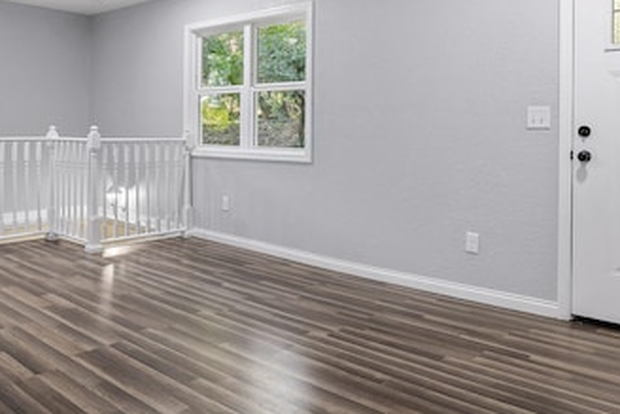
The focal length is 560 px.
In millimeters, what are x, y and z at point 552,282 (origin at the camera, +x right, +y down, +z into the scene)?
(1351, 406, 3330)

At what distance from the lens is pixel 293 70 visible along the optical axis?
453 cm

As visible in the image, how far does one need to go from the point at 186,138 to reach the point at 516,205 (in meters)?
3.09

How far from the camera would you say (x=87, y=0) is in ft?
18.5

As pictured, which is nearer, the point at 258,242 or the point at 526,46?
the point at 526,46

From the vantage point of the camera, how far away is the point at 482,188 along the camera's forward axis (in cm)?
352

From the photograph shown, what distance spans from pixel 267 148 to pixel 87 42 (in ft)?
10.4

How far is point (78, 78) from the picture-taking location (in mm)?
6332

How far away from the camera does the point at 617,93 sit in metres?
3.03

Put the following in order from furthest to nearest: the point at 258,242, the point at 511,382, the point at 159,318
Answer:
the point at 258,242, the point at 159,318, the point at 511,382

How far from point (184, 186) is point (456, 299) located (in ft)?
9.14

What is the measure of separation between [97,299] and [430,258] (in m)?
2.10

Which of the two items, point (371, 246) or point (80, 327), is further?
point (371, 246)

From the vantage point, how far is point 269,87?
4717 millimetres

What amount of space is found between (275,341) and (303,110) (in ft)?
7.29

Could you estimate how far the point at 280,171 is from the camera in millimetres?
4581

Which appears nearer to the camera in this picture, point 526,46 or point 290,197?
point 526,46

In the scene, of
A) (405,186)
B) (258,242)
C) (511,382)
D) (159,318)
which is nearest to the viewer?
(511,382)

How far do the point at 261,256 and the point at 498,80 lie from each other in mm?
2276

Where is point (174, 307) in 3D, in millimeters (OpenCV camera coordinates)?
(-783, 563, 3232)

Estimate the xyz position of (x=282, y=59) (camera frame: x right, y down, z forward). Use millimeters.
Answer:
(-239, -1256, 4616)

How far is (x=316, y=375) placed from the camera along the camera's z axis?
242 cm

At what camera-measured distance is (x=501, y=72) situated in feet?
11.1
